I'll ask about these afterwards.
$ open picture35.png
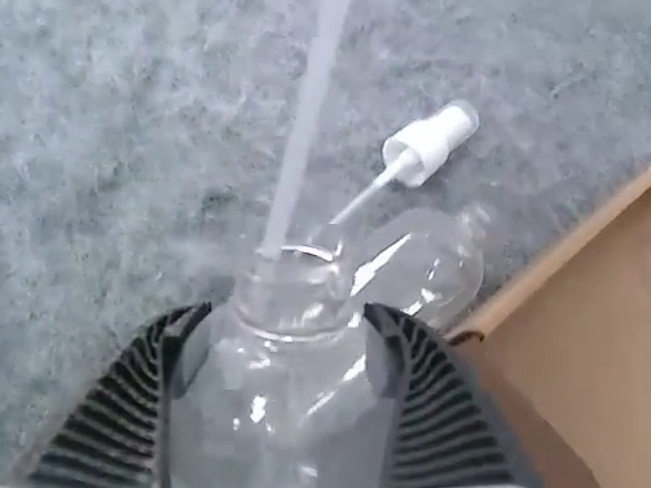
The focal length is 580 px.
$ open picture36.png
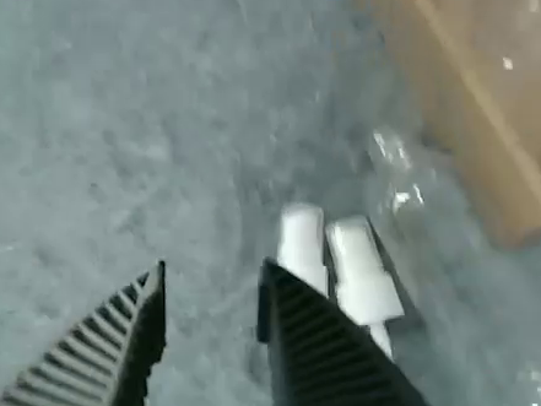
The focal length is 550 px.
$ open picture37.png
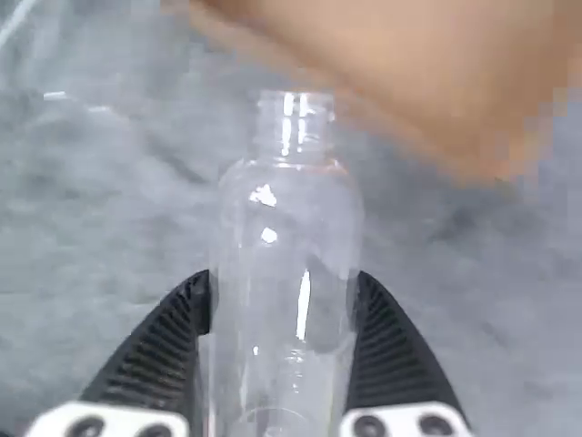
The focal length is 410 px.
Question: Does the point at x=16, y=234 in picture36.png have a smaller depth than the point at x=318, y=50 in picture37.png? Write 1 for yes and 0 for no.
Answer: 0

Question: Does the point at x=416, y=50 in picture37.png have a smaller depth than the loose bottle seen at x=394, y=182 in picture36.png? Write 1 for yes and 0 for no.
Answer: 1

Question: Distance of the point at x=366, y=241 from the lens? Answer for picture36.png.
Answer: 9.3 inches.

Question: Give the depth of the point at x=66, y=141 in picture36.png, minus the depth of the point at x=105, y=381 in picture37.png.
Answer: 7.4 inches.

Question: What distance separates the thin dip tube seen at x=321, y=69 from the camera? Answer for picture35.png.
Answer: 10.7 inches.

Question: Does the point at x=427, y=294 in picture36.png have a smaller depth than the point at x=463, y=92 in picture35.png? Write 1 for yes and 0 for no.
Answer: 1

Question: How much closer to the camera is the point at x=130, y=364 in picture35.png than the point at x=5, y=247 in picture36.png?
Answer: 6.0 inches.

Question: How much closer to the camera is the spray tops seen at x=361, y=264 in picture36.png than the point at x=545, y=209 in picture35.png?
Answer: 1.5 inches.

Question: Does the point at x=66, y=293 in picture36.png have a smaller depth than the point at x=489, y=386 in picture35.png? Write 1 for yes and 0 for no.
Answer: 0

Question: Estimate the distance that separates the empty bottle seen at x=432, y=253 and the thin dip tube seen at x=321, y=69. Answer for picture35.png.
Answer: 4.1 inches.

